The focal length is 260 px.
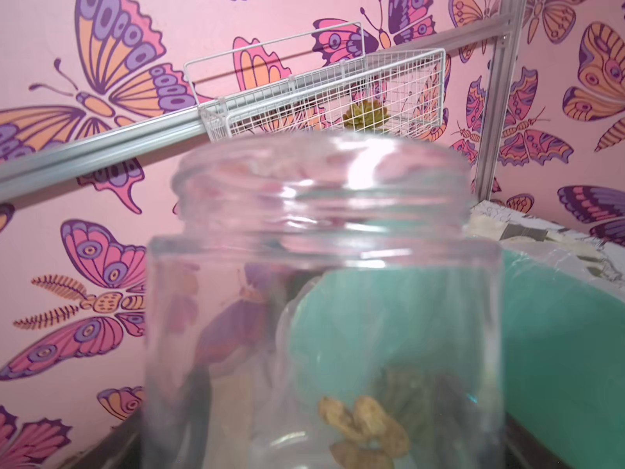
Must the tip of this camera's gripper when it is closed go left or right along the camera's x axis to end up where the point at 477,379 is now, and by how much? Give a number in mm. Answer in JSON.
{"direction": "right", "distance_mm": 130}

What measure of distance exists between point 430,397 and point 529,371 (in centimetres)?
28.4

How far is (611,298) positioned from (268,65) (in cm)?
44.6

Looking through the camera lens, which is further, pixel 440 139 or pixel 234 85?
pixel 440 139

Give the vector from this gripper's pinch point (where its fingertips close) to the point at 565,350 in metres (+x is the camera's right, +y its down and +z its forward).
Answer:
(0.215, 0.045, 0.125)

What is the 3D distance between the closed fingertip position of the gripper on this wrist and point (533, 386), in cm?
29.8

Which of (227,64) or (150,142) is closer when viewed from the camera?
(150,142)

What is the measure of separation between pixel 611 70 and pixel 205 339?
2.449ft

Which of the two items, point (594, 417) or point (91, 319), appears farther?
point (91, 319)

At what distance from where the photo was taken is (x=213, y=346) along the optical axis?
9.2 centimetres

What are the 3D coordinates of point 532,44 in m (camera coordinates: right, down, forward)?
(0.464, -0.376, 0.532)

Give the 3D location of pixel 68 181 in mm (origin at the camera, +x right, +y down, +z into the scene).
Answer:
(-296, -61, 329)

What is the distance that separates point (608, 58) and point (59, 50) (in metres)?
0.824

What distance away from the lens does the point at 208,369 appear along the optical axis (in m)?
0.106

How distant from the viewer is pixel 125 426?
67 millimetres

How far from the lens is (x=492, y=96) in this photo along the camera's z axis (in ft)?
2.031

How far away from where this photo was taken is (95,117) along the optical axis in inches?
12.58

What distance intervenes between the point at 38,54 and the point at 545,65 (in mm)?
825

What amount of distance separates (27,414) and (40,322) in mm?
147

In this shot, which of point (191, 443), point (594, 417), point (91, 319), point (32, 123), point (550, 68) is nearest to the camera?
point (191, 443)

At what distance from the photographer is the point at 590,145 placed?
1.704 ft

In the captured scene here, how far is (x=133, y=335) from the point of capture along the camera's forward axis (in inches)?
17.26

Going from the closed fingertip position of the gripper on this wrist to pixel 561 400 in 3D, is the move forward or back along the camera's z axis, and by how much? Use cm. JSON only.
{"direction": "forward", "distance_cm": 14.4}

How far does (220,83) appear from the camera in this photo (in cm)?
37.0

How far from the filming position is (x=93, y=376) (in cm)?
43.0

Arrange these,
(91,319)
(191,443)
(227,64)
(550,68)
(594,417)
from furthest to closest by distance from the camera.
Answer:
(550,68) > (91,319) > (227,64) > (594,417) > (191,443)

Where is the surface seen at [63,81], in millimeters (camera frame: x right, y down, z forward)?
(-273, -158, 296)
